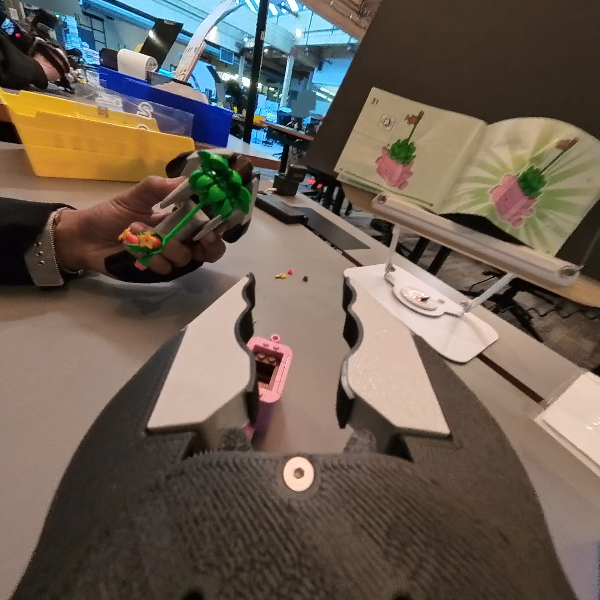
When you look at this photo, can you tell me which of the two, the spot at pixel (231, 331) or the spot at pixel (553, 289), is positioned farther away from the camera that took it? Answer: spot at pixel (553, 289)
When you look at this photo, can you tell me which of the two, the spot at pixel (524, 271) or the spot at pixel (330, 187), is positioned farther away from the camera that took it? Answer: spot at pixel (330, 187)
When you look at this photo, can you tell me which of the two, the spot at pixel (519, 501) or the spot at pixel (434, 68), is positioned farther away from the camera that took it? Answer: spot at pixel (434, 68)
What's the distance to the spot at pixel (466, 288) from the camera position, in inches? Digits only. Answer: 95.1
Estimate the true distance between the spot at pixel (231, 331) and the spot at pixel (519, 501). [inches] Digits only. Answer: 3.3
